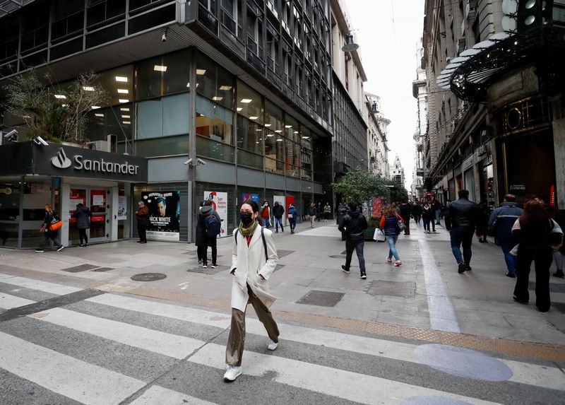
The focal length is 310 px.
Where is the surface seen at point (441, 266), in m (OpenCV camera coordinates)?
(4.30, 1.74, 8.34)

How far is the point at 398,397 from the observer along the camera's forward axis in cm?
277

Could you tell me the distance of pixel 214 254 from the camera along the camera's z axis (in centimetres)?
873

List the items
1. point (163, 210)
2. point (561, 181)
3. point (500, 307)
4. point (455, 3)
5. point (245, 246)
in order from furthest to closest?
point (455, 3)
point (163, 210)
point (561, 181)
point (500, 307)
point (245, 246)

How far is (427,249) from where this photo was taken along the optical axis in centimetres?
1152

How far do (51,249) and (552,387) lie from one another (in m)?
14.0

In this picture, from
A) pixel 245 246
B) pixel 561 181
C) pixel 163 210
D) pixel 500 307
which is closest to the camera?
pixel 245 246

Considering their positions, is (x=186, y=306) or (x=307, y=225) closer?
(x=186, y=306)

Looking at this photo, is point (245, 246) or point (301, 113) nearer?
point (245, 246)

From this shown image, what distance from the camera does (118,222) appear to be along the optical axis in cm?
1420

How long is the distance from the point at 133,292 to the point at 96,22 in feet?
46.1

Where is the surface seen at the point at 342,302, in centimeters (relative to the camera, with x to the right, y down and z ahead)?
(111, 182, 564)

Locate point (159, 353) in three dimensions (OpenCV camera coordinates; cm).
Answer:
(-146, 179, 366)

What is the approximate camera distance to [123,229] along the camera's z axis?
1463cm

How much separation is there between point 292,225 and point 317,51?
67.4 feet

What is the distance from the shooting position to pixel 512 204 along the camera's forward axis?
7129mm

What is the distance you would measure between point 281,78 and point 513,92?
13.7 metres

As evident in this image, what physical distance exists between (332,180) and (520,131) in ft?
70.3

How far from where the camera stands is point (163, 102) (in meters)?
14.4

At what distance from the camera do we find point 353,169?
45125mm

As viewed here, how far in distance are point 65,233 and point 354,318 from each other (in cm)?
1181

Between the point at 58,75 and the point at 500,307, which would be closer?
the point at 500,307

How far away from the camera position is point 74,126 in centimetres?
1258
